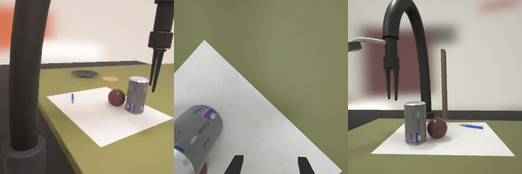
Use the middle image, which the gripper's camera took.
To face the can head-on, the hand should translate 3.6 inches left and 0.1 inches up.
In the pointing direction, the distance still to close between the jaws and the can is 1.1 inches.
